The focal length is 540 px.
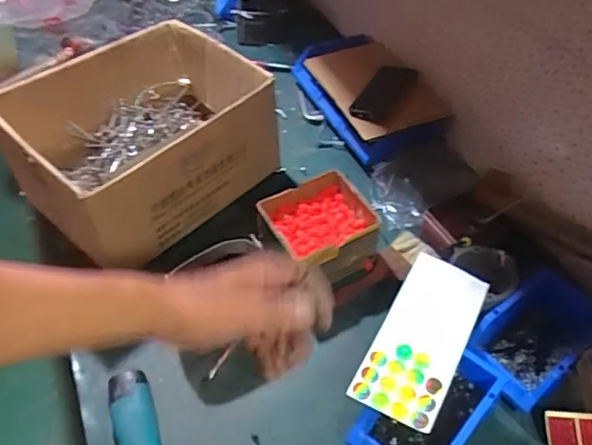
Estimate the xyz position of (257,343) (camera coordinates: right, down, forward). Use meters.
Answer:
(-0.034, 0.106, 0.474)

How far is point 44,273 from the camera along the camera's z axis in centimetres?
41.5

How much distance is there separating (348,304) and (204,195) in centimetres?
29.6

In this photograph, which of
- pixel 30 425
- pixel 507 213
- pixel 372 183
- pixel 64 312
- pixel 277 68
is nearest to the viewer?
pixel 64 312

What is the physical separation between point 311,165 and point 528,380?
54.6 centimetres

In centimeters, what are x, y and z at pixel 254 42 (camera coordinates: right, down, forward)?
(-10.1, -44.5, 133.6)

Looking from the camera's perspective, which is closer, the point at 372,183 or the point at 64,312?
the point at 64,312

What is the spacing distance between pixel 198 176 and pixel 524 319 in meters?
0.540

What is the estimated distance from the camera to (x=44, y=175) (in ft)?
2.507

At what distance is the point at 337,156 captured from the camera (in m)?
1.041

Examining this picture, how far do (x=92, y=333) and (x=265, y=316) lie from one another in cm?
13.2

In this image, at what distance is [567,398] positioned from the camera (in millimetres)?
658

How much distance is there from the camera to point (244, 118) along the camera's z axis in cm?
88.0

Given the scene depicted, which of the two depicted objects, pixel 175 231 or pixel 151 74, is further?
pixel 151 74

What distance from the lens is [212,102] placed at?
41.66 inches

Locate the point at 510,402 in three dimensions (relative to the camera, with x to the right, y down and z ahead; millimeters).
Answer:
(280, 235, 689)

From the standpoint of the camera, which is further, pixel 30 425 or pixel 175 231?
pixel 30 425

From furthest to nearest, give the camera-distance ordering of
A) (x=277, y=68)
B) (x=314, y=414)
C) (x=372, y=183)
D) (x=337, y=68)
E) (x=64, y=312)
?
(x=277, y=68)
(x=337, y=68)
(x=372, y=183)
(x=314, y=414)
(x=64, y=312)

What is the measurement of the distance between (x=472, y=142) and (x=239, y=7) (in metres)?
0.654

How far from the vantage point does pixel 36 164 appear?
2.494 ft

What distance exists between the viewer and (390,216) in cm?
93.5

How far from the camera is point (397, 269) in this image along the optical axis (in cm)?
82.8

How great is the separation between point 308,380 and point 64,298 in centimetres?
40.7
